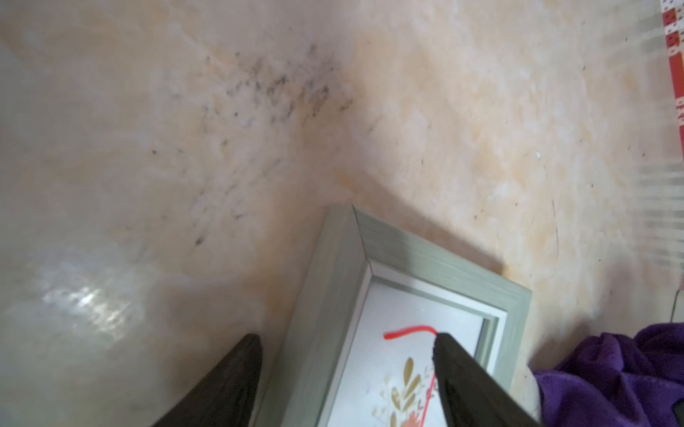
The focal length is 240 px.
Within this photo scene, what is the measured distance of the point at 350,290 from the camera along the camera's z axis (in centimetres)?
9.2

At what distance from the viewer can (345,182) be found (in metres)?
0.114

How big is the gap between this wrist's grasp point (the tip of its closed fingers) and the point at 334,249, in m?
0.036

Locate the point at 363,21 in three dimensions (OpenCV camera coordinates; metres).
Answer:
(0.010, -0.084, 0.114)

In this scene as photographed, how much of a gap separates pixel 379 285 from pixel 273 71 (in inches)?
3.90

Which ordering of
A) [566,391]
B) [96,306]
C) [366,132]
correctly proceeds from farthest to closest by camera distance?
[566,391] → [366,132] → [96,306]

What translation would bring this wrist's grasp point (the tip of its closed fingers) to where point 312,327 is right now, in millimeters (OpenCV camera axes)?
(-12, -9, -5)

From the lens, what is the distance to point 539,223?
0.629 ft

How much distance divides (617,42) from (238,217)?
393 millimetres

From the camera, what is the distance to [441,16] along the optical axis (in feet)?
0.445

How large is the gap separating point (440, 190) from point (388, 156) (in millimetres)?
41

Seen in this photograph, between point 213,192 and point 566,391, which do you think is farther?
point 566,391

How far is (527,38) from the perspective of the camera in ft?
0.568

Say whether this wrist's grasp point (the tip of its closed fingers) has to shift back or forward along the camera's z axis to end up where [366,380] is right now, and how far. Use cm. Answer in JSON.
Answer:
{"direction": "forward", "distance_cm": 2.1}

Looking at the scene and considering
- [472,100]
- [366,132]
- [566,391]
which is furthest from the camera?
[566,391]

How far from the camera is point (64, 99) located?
2.77 inches

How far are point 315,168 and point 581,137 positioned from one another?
0.259 m

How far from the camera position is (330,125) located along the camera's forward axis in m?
0.109

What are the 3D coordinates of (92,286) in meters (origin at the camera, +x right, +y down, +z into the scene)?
(-0.078, 0.022, 0.074)

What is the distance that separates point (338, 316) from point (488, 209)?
13.0 cm

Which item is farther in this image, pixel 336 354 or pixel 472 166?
pixel 472 166

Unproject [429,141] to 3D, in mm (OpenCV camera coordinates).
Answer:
(50, -37, 136)

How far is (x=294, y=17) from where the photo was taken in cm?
10.0

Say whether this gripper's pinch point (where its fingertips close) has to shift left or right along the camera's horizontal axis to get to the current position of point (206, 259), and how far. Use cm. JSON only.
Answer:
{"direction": "left", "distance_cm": 5.0}

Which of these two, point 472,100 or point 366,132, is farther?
point 472,100

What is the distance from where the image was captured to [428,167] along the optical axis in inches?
5.36

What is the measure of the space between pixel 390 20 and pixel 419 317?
0.476ft
